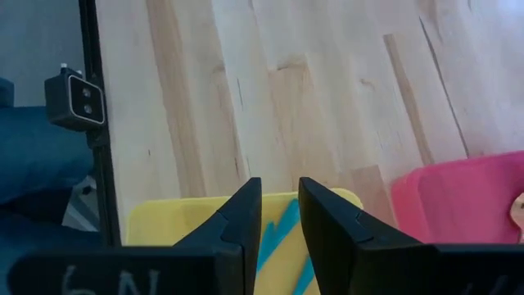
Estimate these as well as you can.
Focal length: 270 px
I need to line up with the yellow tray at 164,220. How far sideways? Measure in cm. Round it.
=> left: 9 cm
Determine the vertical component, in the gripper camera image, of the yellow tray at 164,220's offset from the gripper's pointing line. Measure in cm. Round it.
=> down: 8 cm
